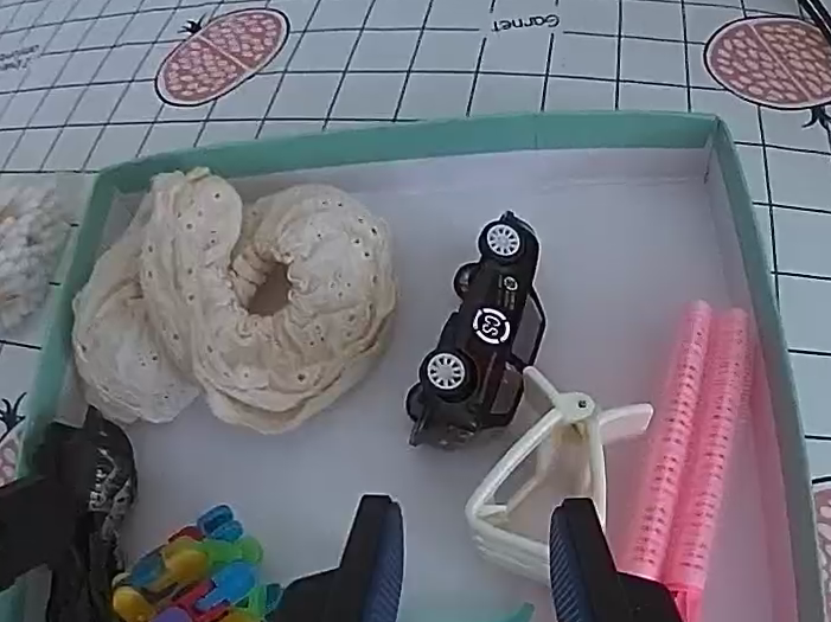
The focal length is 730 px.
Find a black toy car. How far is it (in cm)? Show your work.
Position in the image: (480, 339)
Edges: (444, 445), (533, 229)
Apparent size = √((533 − 444)² + (445 − 229)²) = 234 px
Real size ≈ 6.7 cm
Distance = focal length × real size ÷ apparent size = 730 × 6.7 ÷ 234 = 20.9 cm
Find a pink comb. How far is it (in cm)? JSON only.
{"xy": [679, 425], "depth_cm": 18.4}
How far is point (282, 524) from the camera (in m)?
0.206
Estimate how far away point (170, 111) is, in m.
0.303
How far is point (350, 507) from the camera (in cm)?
20.6
